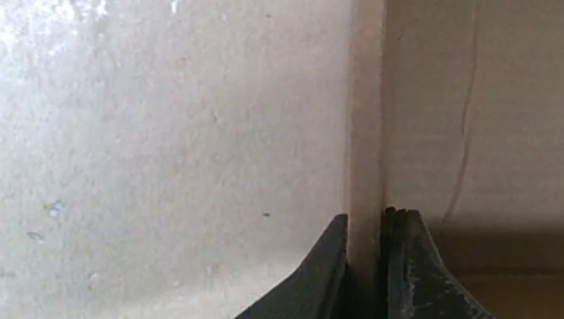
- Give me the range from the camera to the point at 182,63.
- About 17 cm.
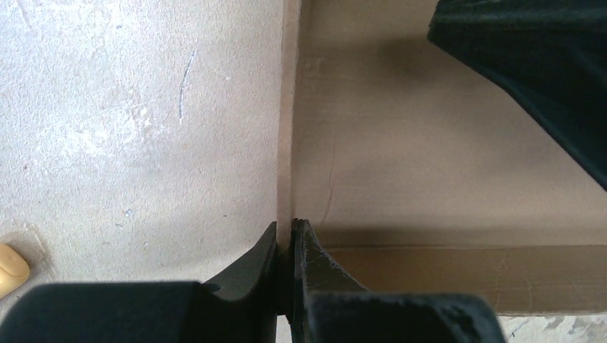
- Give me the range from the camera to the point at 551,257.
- About 19 cm.
